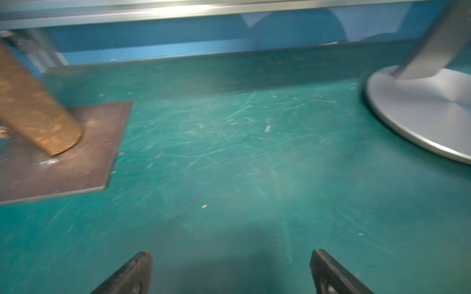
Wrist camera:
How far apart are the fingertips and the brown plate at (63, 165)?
It measures 0.209 metres.

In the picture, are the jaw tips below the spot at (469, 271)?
No.

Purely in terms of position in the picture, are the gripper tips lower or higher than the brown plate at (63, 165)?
The gripper tips are lower in the picture.

